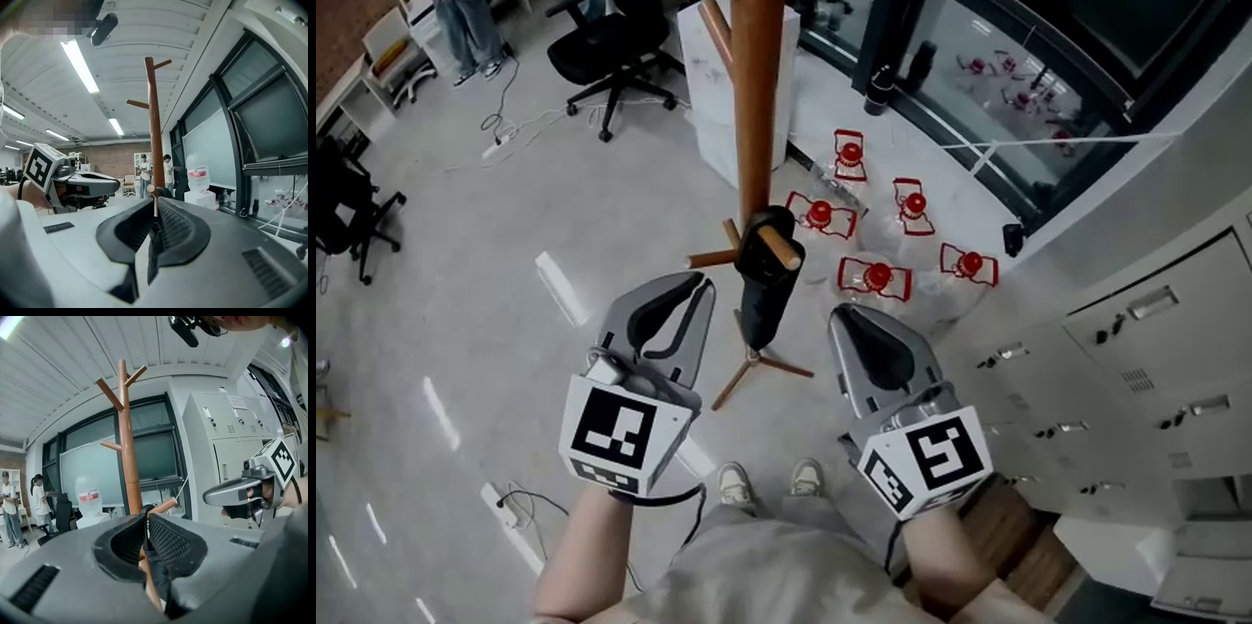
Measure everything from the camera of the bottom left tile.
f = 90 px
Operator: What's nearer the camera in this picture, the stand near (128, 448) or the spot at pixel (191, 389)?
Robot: The stand near (128, 448)
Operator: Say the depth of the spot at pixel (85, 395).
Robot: Approximately 1104 mm
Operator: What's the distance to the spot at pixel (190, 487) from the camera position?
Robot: Approximately 1144 mm
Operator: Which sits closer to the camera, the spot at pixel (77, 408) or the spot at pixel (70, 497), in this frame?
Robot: The spot at pixel (77, 408)
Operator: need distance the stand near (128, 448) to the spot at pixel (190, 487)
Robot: Approximately 1122 mm
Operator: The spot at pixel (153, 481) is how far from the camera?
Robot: Approximately 1337 mm
